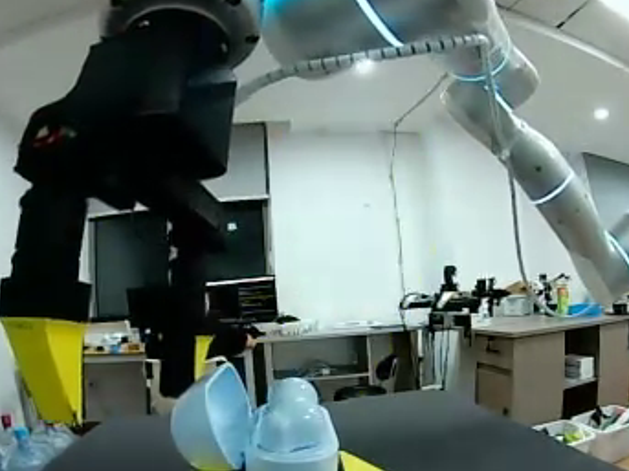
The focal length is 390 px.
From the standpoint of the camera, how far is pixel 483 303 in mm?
1997

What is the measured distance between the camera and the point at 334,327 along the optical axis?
2.628 m

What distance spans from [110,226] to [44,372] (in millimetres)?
3373

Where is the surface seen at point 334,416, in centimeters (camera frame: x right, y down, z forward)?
(3.7, 30.0, 59.3)

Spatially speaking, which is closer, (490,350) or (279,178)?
(490,350)

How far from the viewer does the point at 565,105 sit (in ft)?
8.440

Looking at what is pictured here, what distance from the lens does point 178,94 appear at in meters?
0.143

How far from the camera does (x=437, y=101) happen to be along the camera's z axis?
2837mm

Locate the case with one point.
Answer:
(286, 453)

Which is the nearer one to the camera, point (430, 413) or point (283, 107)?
point (430, 413)

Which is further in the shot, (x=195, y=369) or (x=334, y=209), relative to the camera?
(x=334, y=209)

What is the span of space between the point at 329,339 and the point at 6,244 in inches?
97.71

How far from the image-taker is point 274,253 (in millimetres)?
3010

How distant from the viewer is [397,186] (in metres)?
3.237

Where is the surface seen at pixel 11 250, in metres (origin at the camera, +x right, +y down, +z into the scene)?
(-2.126, -0.008, 2.133)

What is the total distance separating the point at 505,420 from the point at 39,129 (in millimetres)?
623

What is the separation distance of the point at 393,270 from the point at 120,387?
233.5 cm

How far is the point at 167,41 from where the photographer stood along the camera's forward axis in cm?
15.7
